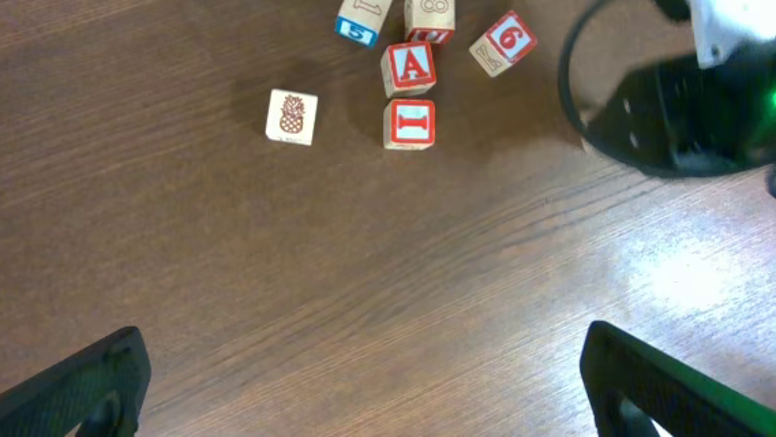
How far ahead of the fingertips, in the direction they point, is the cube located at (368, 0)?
about 25.4 centimetres
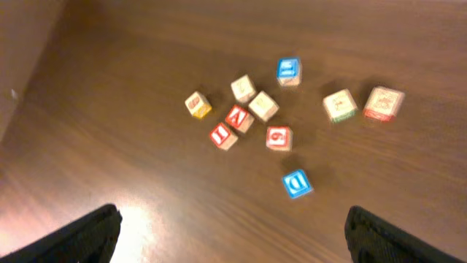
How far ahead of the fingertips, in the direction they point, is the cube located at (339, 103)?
about 23.4 centimetres
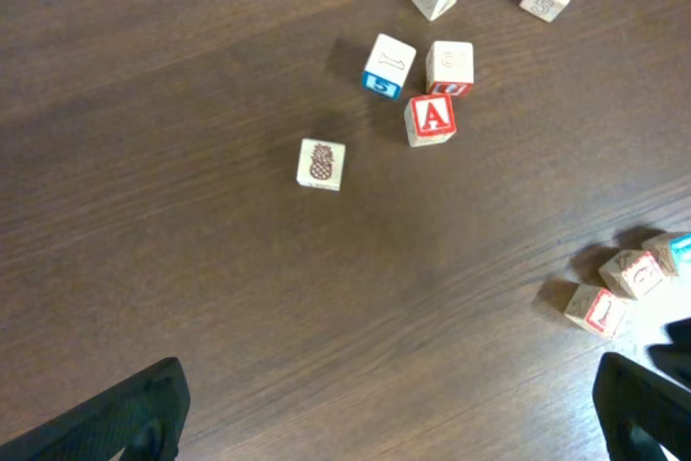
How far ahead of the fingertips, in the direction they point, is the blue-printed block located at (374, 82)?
about 25.9 centimetres
